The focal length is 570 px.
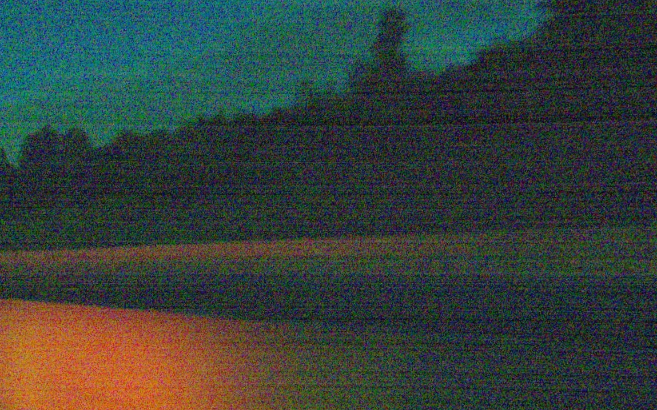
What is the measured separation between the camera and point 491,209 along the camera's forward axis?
2787 centimetres

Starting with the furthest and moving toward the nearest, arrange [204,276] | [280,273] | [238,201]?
[238,201]
[204,276]
[280,273]

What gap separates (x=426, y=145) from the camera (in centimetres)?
3732

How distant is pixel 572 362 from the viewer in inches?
75.1

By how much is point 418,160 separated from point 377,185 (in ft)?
10.6

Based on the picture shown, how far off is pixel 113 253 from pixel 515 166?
2732cm

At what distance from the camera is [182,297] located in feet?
17.7

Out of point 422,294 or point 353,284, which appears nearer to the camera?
point 422,294

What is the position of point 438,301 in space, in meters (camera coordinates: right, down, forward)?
(0.77, 0.66, 4.03)

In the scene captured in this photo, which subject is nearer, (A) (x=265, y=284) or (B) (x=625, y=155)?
(A) (x=265, y=284)

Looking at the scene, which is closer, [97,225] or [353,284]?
[353,284]

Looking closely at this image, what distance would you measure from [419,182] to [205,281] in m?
28.8

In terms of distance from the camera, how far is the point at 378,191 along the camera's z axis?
113 feet

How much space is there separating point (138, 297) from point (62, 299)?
0.99m

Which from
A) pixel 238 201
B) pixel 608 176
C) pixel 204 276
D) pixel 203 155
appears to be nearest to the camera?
pixel 204 276

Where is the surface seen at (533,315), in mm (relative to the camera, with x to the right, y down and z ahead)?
(1178, 623, 3339)

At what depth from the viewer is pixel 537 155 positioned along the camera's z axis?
31352mm

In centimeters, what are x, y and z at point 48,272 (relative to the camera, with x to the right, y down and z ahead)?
(-382, 89, 751)

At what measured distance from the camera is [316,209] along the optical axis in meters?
35.8

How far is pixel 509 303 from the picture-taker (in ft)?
10.9

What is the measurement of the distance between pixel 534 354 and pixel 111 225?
177ft

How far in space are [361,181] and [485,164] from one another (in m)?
8.00

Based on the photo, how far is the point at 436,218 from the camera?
2892 centimetres
